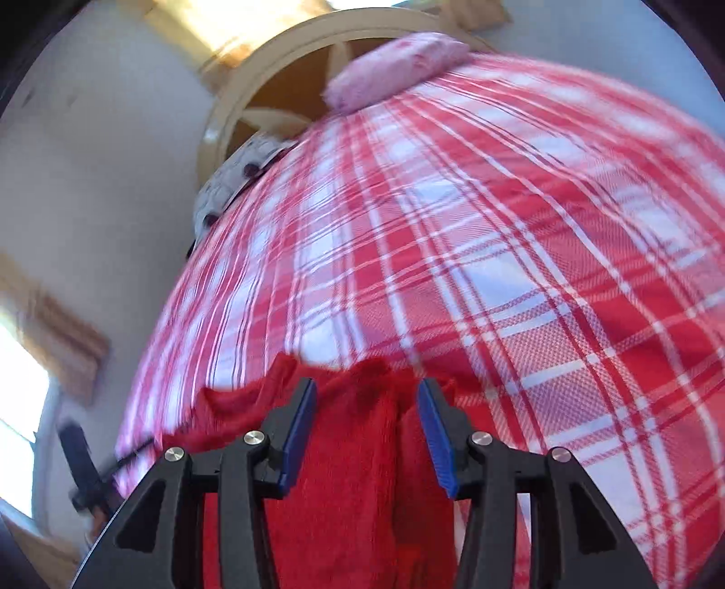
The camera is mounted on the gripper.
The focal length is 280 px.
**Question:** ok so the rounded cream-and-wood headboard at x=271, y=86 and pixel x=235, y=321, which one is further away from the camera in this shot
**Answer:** the rounded cream-and-wood headboard at x=271, y=86

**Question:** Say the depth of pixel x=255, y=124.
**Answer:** 1.151 meters

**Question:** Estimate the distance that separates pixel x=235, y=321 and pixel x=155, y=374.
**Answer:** 0.371 meters

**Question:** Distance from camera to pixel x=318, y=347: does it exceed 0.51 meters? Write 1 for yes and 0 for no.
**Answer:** 0

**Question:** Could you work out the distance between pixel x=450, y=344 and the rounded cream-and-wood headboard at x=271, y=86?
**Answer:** 1.512 meters

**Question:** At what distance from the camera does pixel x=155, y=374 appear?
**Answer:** 0.517 meters

